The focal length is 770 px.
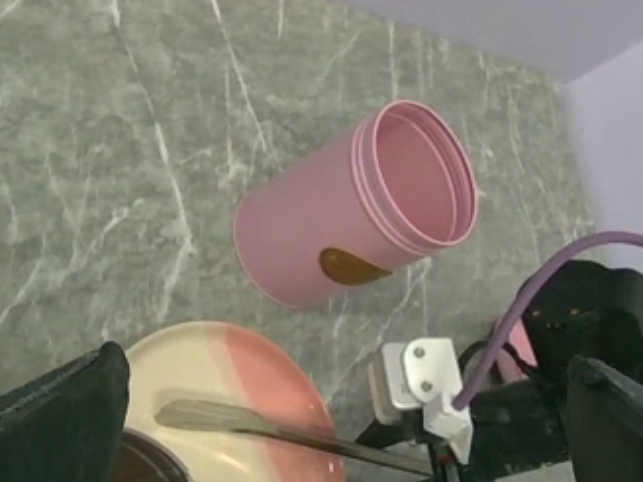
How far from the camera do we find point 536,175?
938 millimetres

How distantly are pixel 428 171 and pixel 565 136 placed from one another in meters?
0.526

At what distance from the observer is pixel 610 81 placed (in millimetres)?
1048

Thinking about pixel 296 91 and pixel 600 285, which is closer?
pixel 600 285

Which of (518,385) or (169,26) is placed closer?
(518,385)

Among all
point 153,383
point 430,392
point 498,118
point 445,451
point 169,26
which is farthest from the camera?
point 498,118

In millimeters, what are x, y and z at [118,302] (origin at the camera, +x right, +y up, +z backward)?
(-132, -41, -512)

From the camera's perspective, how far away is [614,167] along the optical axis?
103.8 centimetres

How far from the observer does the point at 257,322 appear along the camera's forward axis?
0.582 meters

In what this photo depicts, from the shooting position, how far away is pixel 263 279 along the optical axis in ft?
1.918

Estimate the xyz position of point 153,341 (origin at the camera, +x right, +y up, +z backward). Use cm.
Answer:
(-10.8, -6.6, -50.3)

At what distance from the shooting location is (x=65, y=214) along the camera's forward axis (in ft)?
1.676

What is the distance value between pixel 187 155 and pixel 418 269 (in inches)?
9.93

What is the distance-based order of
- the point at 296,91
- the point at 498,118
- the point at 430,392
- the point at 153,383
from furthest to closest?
the point at 498,118 → the point at 296,91 → the point at 153,383 → the point at 430,392

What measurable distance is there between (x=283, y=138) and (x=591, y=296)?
0.336 m

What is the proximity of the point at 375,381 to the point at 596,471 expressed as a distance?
1.013 ft

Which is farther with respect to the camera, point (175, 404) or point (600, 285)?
point (175, 404)

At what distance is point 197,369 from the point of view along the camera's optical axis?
0.523 metres

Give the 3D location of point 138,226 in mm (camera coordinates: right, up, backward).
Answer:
(-126, 9, -543)

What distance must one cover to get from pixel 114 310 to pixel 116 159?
4.35 inches

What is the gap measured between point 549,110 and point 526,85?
5.2cm

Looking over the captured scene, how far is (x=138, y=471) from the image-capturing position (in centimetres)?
32.9

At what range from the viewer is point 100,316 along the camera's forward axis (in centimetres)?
50.1
